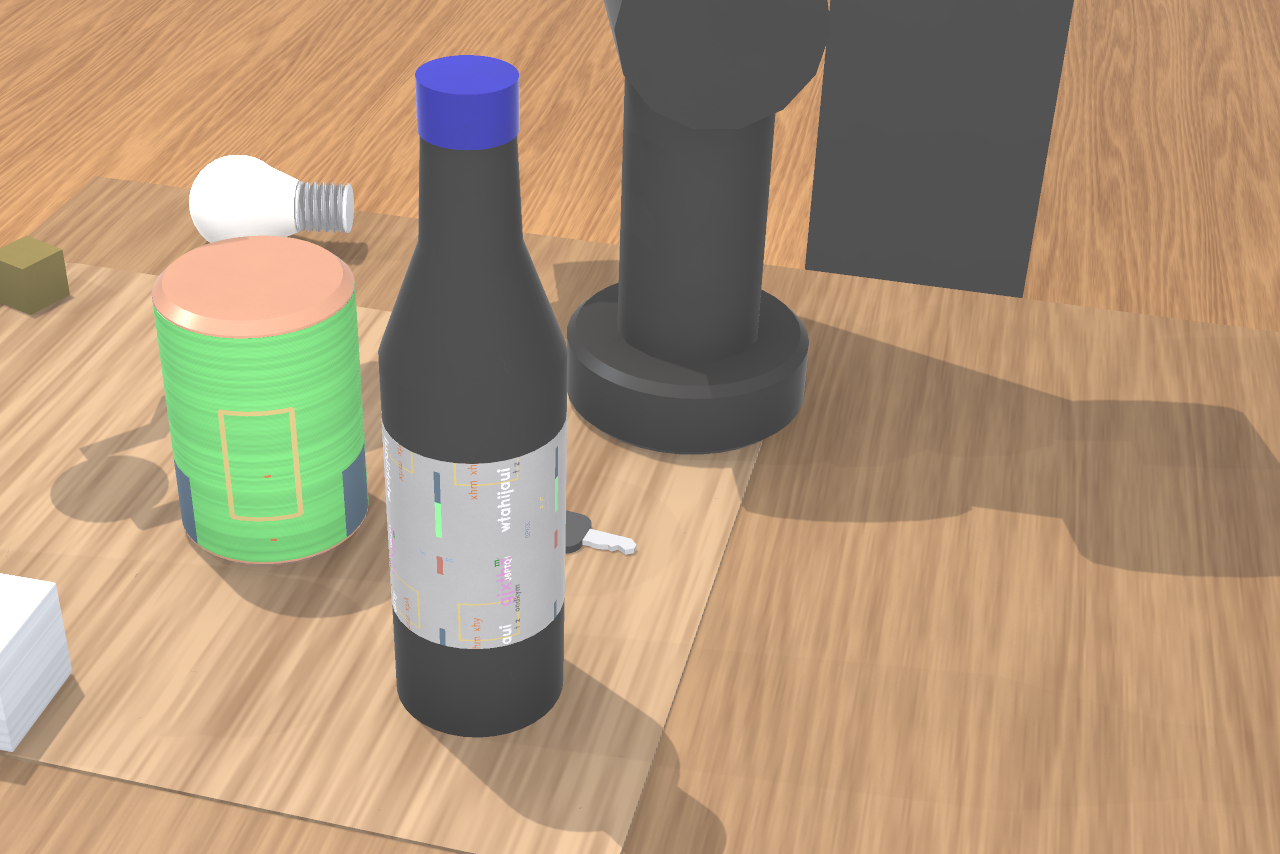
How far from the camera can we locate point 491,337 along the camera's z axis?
53.5 centimetres

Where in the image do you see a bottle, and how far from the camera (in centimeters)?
(474, 426), 54.3 centimeters

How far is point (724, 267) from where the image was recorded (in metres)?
0.738

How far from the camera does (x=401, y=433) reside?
0.555m

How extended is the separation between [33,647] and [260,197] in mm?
336

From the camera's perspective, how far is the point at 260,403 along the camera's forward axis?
645 mm

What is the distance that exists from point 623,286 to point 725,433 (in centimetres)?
7.7

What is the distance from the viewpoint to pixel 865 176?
6.257ft

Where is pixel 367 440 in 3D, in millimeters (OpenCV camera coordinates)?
(-118, 6, 766)

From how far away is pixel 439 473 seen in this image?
554 mm

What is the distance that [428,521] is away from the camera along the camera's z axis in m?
0.567

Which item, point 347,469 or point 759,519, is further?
point 759,519

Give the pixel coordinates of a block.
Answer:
[32,275]

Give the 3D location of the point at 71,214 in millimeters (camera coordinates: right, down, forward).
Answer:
(-301, -112, 938)

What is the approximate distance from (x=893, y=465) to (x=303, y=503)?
10.03 inches

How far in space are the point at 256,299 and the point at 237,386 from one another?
3.2 cm

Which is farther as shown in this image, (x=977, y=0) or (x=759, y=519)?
(x=977, y=0)

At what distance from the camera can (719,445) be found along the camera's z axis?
0.759 metres

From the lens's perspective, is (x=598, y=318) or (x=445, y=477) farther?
(x=598, y=318)
